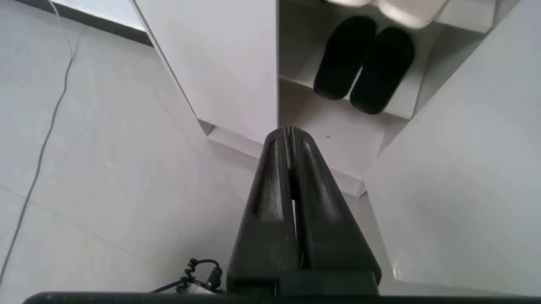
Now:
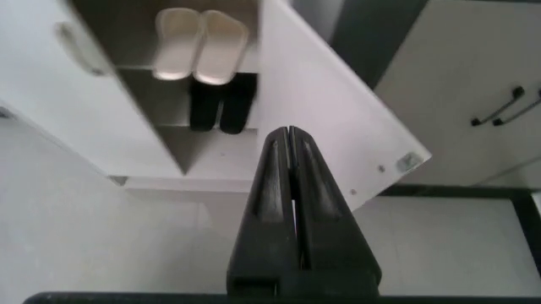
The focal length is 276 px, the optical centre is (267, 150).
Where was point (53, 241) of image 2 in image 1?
[132, 168]
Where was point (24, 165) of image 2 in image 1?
[130, 88]
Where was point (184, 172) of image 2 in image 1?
hidden
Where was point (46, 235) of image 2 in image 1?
[128, 160]
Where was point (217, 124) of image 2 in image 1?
[348, 96]
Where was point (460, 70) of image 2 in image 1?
out of view
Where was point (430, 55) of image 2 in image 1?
out of view
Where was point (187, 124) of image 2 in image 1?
[311, 85]
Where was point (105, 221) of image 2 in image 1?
[183, 166]
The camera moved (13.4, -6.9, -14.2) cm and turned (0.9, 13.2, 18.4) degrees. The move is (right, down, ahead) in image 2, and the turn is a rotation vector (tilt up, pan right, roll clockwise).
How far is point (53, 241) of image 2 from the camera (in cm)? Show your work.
Match in image 1: (132, 168)
Lens distortion: small
With the camera's turn undone = (132, 168) rotated by (-0.9, -13.2, -18.4) degrees = (58, 235)
Shift in y = 235 - 241 = -6 px, too small to triangulate
Depth ≈ 99.5 cm
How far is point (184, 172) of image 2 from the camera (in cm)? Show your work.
Match in image 1: hidden, so can't triangulate
Depth ≈ 96.1 cm
